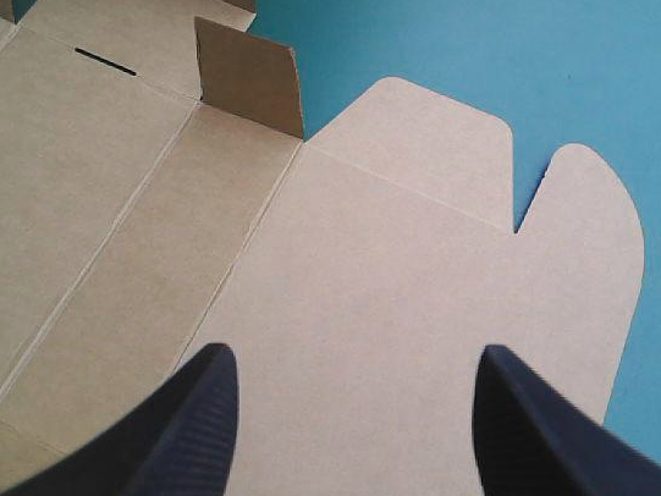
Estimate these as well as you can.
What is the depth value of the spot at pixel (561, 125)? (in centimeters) It's 50.4 centimeters away.
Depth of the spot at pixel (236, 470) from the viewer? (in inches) Roughly 15.8 inches.
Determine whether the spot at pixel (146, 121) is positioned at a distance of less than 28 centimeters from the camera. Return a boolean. false
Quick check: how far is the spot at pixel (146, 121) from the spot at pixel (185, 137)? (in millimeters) approx 35 millimeters
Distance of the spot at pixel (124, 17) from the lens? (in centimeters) Somewhere near 52.7 centimeters.
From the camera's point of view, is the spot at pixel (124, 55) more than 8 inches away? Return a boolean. true
